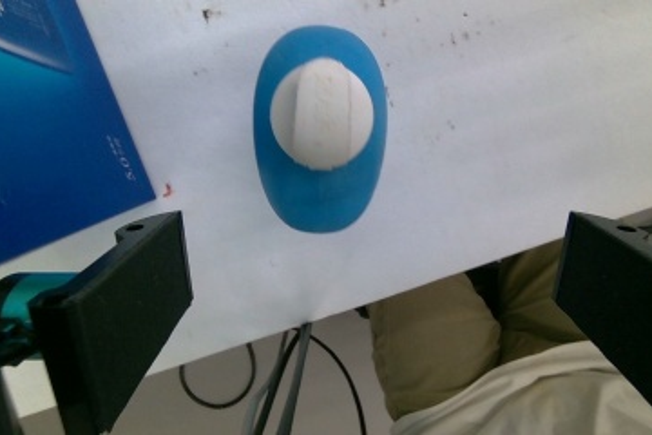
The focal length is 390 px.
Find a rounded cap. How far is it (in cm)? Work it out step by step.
Pixel: (321, 113)
Edges: (284, 77), (359, 151)
Size in pixels = sqrt((359 - 284)^2 + (151 - 77)^2) = 105 px
Real size: about 3.2 cm
Distance from the camera = focal length * real size / size in pixels = 390 * 3.2 / 105 = 11.9 cm
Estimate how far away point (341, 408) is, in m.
1.152
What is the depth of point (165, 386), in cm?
104.3
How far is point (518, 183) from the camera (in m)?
0.326
